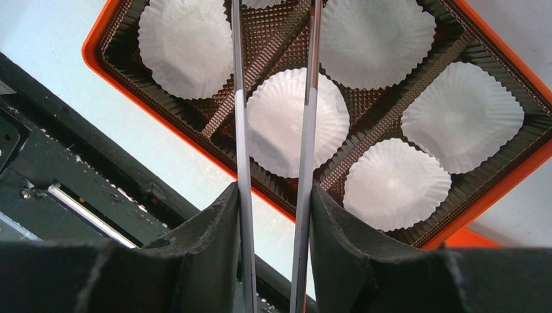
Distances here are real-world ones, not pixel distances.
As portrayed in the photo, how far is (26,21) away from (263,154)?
0.247 metres

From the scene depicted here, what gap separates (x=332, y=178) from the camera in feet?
0.780

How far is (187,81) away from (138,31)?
5.3 centimetres

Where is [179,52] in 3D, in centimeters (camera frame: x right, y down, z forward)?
(-8.6, -9.1, 24.3)

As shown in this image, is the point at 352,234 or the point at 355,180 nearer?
the point at 352,234

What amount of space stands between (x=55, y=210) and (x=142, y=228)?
97mm

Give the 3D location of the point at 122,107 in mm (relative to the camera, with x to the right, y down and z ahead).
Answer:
(-153, -48, 273)

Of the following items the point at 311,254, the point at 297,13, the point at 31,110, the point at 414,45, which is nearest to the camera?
the point at 311,254

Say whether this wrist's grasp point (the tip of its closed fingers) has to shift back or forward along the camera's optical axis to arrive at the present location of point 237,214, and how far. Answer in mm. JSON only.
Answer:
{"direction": "back", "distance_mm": 31}

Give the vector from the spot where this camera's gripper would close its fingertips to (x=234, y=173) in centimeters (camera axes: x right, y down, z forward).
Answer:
(-3.4, -0.3, 8.2)

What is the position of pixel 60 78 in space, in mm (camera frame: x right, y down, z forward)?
(-210, -75, 268)

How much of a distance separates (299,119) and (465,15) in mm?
142

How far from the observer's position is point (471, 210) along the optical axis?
0.763 ft

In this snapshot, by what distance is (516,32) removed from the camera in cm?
23.5

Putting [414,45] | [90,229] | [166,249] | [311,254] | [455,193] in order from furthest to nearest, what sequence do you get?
[90,229]
[455,193]
[414,45]
[311,254]
[166,249]

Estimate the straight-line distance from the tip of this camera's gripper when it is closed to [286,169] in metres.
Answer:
0.118

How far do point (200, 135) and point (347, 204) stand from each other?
0.158 meters

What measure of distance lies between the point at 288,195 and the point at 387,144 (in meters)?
0.102

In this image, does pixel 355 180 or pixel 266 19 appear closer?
pixel 266 19

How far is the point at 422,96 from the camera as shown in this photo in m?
0.247

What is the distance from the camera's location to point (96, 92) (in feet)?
0.885

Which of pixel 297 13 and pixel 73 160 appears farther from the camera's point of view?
pixel 73 160

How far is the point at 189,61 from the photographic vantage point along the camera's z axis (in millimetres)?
246

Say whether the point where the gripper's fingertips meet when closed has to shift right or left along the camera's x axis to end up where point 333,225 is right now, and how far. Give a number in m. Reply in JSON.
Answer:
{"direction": "right", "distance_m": 0.019}

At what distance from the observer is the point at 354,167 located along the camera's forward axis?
0.268 meters

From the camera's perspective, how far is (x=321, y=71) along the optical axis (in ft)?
0.784

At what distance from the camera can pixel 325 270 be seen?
3.60 inches
